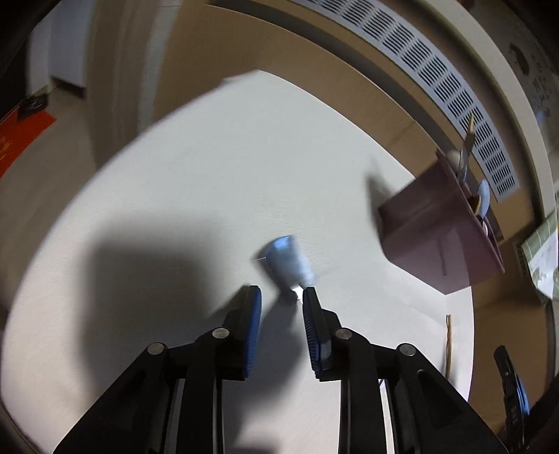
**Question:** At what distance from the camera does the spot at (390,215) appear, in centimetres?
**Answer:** That's 21.9 centimetres.

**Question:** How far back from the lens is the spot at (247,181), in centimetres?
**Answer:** Around 16.5 centimetres.

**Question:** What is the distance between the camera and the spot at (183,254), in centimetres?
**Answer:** I'd say 11.9 centimetres.

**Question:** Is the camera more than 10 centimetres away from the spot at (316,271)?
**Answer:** Yes

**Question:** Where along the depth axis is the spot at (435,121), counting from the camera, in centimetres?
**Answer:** The spot at (435,121) sits about 26.2 centimetres away.

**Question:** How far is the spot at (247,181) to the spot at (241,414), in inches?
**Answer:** 6.5 inches

